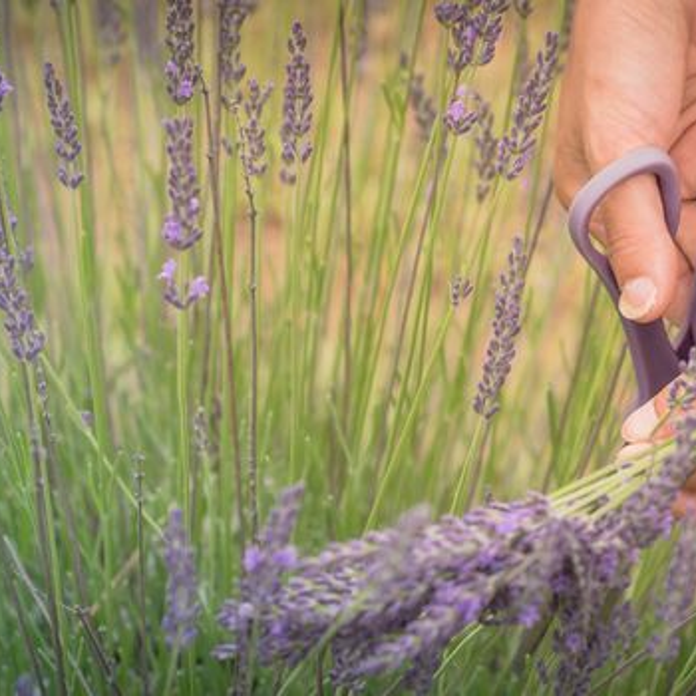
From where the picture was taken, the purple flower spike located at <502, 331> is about 23 inches away.
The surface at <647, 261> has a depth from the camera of 24 inches.
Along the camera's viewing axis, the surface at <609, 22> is 26 inches out.
